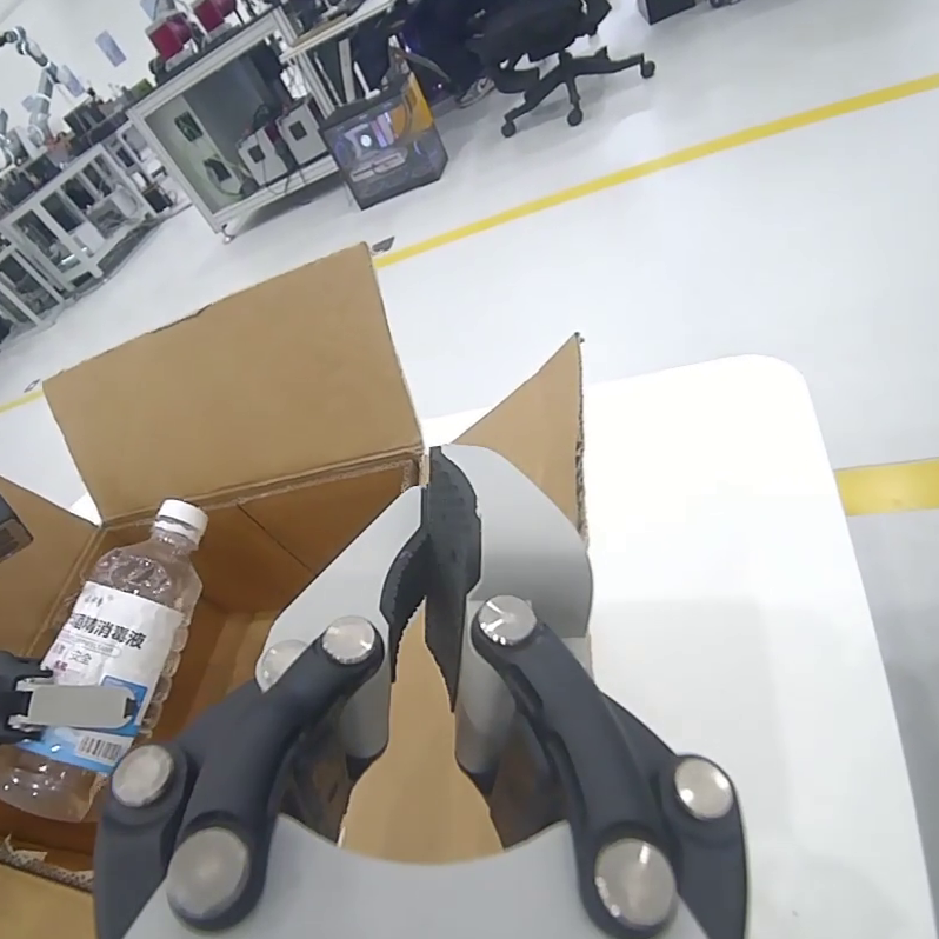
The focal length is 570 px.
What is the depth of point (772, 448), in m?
0.408
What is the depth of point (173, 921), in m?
0.053
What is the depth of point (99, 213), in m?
4.295
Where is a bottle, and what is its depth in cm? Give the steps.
Position in the image: (124, 631)
Endpoints: (34, 814), (196, 508)
Span in the image = sqrt((196 - 34)^2 + (814 - 508)^2) = 346 px
Actual span ≈ 18.3 cm
Depth = focal length * actual span / span in the image = 570 * 18.3 / 346 = 30.1 cm
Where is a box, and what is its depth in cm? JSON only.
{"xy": [271, 411], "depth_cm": 35.9}
